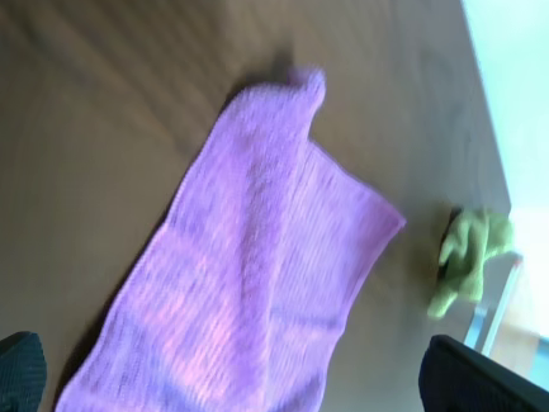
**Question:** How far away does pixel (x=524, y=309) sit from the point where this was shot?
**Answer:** 1566 mm.

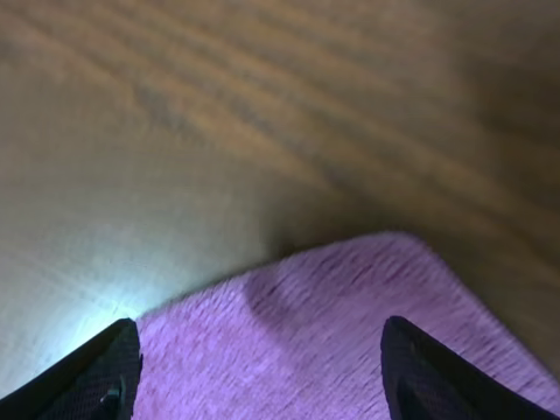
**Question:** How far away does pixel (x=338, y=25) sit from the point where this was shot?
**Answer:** 167 mm.

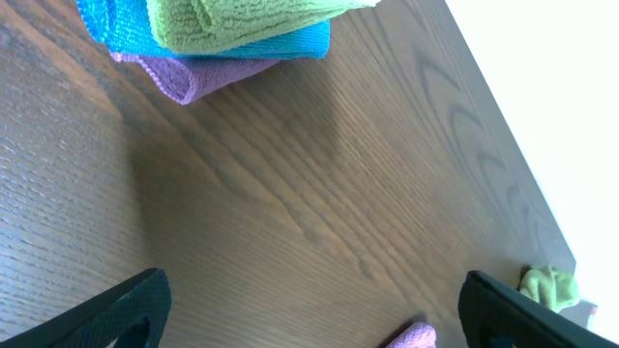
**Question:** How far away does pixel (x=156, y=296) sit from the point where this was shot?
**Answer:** 89 mm.

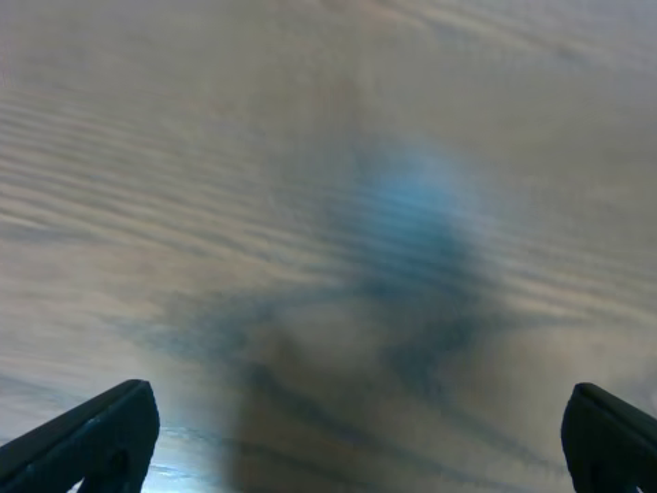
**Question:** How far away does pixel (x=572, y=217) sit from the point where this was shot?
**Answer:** 238 mm.

